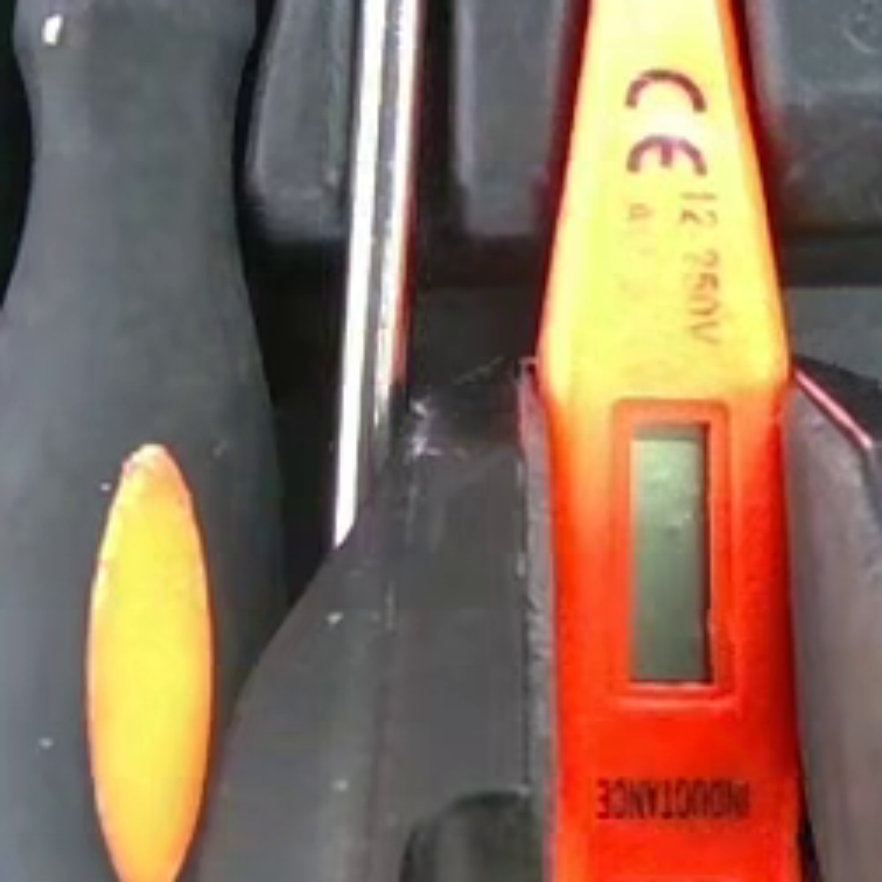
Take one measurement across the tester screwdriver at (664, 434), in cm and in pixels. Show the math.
Physical size ≈ 1.5 cm
Endpoints: (544, 437), (782, 433)
Size in the image = √((782 - 544)² + (437 - 433)²) = 238 px
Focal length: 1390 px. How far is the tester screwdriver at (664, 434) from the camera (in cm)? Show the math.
Depth = focal length · physical size / size in the image = 1390 · 1.5 / 238 = 8.8 cm
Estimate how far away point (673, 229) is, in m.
0.093
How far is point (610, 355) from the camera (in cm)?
9.0
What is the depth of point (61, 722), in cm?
9.2
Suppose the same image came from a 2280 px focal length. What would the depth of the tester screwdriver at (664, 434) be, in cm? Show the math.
Depth = focal length · physical size / size in the image = 2280 · 1.5 / 238 = 14.4 cm
